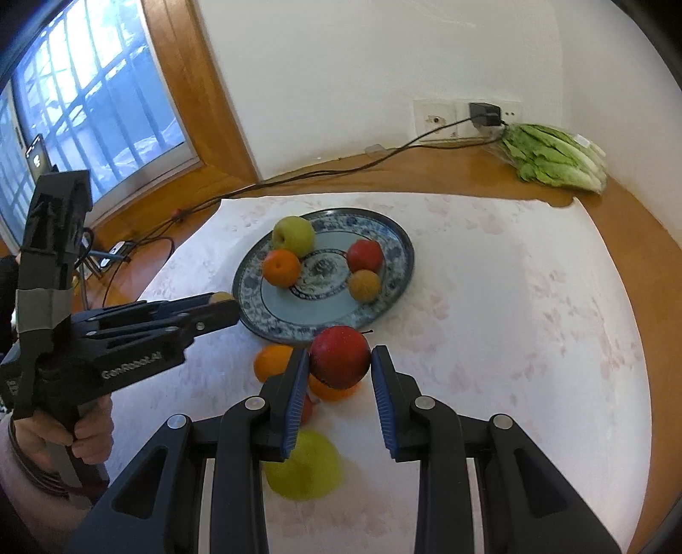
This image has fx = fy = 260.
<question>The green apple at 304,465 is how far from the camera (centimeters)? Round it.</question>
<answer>Looks like 11 cm.</answer>
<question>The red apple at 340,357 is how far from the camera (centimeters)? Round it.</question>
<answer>Looks like 11 cm.</answer>
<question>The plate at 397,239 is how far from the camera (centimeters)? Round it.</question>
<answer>Looks like 25 cm.</answer>
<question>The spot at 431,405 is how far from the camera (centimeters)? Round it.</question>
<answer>Looks like 7 cm.</answer>
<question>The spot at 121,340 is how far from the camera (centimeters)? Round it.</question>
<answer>Looks like 10 cm.</answer>
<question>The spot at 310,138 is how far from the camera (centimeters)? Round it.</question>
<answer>Looks like 44 cm.</answer>
